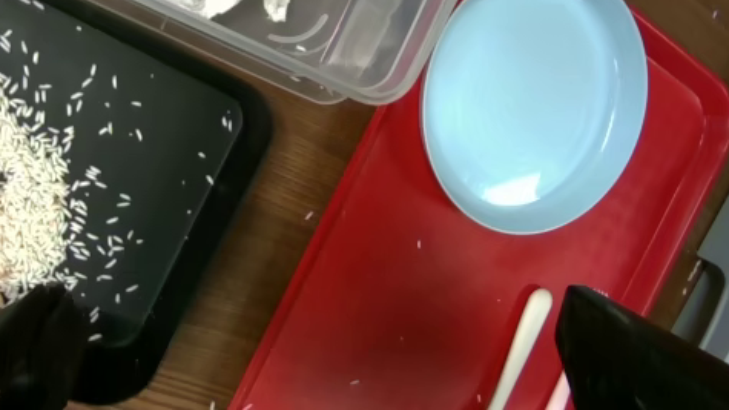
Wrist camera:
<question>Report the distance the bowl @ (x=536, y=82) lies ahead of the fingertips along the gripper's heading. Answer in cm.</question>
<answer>It's 26.4 cm.</answer>
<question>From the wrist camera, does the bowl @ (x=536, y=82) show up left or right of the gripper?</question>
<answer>It's right for the bowl @ (x=536, y=82).</answer>
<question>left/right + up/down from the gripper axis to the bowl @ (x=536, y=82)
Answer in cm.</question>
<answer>Shift 15.4 cm right and 4.9 cm down.</answer>
